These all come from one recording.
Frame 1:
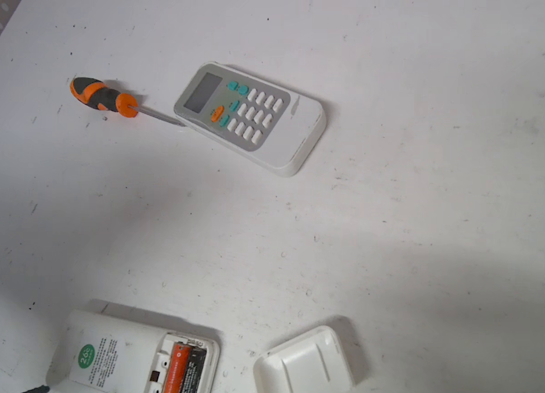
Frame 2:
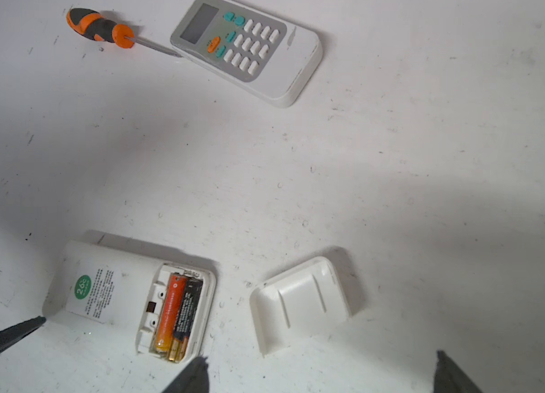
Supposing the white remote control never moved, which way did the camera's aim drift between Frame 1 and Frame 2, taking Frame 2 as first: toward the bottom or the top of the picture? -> the top
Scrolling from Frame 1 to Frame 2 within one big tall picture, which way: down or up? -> down
